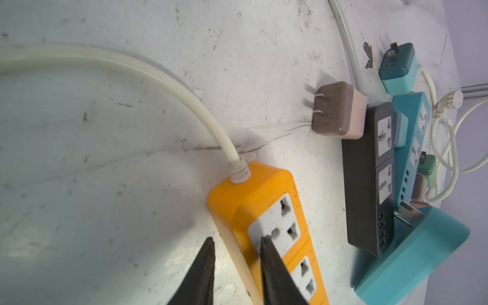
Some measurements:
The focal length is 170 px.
Query: Jaw opening for the teal adapter located at 399,69? Measure in cm. A rough figure will do.
Result: 5cm
Query: From where this photo was taken, how far away is the teal adapter located at 399,69? Measure in cm. A rough figure will do.
Result: 21cm
